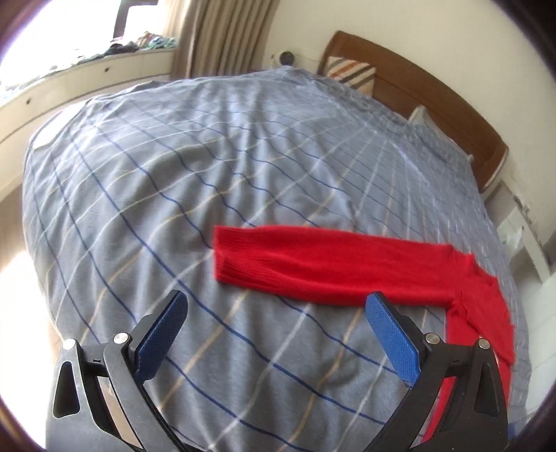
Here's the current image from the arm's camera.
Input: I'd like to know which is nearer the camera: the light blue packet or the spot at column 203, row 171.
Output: no light blue packet visible
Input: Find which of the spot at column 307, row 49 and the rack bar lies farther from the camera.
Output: rack bar not found
Input: Where in the image do you see the sleeve cuff, and how far from the camera (in centimeters)?
Output: column 226, row 253, 17.9 cm
Input: How far does the spot at column 175, row 349 lie from the point of view of this shot?
Output: 12.4 cm
